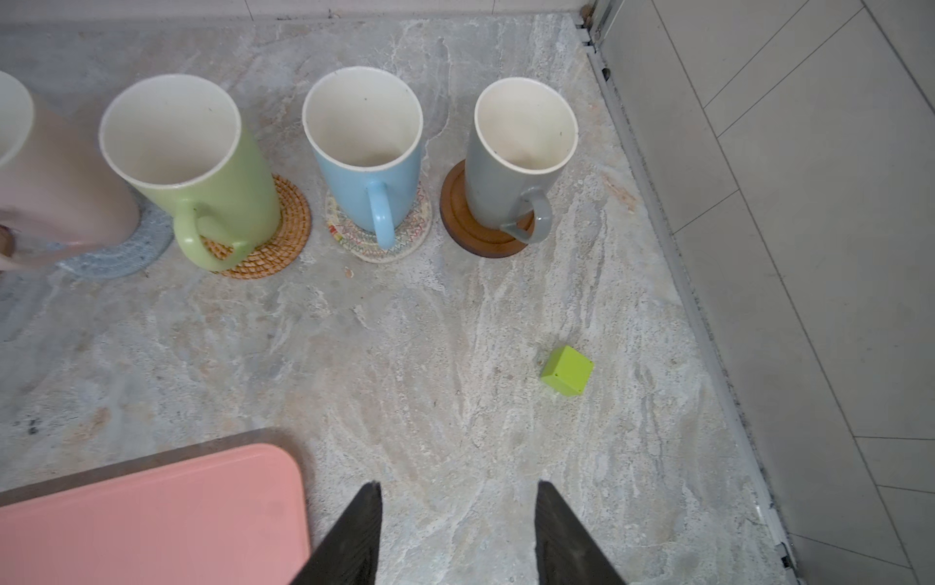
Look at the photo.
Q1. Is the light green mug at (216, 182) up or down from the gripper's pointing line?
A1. In the gripper frame, pointing straight at the light green mug at (216, 182) requires the gripper to move up.

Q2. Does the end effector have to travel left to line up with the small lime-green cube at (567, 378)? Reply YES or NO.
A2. NO

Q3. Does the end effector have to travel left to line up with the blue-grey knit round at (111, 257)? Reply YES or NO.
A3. YES

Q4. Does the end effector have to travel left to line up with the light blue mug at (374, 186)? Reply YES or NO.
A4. YES

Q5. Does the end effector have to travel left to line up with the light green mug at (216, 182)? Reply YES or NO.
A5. YES

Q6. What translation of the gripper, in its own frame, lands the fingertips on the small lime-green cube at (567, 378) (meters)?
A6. The gripper should go 0.097 m right, 0.088 m down and 0.168 m forward.

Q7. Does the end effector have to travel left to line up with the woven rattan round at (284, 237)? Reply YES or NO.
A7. YES

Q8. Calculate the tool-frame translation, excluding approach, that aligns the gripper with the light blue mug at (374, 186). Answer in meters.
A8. In the tool frame, pointing the fingers straight at the light blue mug at (374, 186) calls for a shift of 0.057 m left and 0.057 m up.

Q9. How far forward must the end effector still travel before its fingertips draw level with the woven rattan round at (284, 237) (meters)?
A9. Close to 0.241 m.

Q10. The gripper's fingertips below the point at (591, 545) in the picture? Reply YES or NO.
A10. NO.

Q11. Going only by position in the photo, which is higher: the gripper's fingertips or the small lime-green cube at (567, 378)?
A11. The small lime-green cube at (567, 378) is higher in the photo.

